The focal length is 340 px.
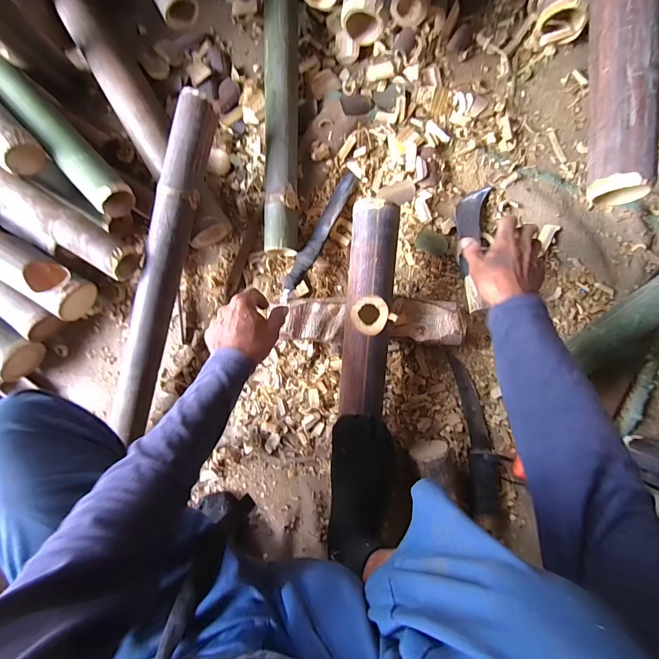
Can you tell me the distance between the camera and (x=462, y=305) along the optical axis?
61.8 cm

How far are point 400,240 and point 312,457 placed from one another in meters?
0.42

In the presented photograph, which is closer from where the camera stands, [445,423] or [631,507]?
[631,507]

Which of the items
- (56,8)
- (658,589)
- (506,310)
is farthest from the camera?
(56,8)

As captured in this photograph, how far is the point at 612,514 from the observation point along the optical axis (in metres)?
0.29

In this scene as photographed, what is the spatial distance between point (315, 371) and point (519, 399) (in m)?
0.33

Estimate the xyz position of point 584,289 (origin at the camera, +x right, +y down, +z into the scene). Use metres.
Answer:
(0.443, -0.071, 0.609)

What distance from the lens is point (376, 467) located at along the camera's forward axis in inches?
19.64

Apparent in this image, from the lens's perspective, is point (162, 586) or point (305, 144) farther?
point (305, 144)

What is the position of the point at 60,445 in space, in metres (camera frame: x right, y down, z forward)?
(-0.305, 0.132, 0.384)

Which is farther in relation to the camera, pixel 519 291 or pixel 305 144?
pixel 305 144

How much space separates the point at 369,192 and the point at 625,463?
512 mm

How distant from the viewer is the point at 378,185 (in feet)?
2.03

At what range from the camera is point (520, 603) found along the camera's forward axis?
0.568ft

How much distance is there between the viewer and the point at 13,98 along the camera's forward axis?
0.51 metres

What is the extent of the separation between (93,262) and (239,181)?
285 millimetres

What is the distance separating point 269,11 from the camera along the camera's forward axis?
1.911ft

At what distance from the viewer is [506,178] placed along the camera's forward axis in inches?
24.31

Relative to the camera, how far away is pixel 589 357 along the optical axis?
0.55 metres

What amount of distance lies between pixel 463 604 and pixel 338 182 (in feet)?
1.98

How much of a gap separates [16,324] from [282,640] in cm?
62.3

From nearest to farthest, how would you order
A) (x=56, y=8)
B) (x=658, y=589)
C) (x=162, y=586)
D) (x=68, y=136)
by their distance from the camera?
(x=658, y=589)
(x=162, y=586)
(x=68, y=136)
(x=56, y=8)

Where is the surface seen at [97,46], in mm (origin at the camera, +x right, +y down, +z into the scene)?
(-390, -477, 562)
